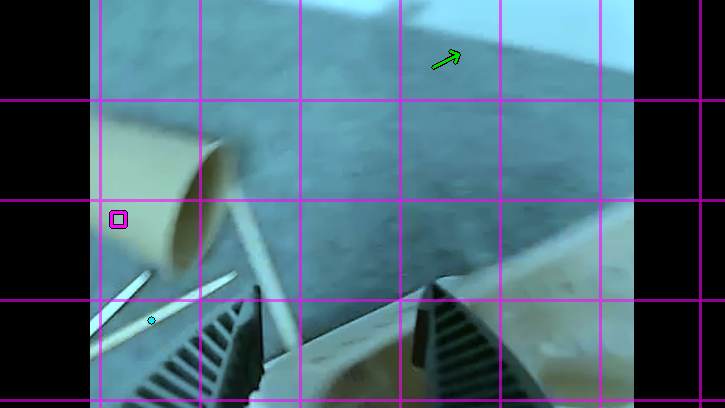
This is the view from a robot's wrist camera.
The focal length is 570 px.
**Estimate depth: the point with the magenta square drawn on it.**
26.5 cm

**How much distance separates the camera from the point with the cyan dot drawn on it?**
29.5 cm

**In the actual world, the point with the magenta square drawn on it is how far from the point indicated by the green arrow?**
23.6 cm

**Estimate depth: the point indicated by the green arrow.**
38.2 cm

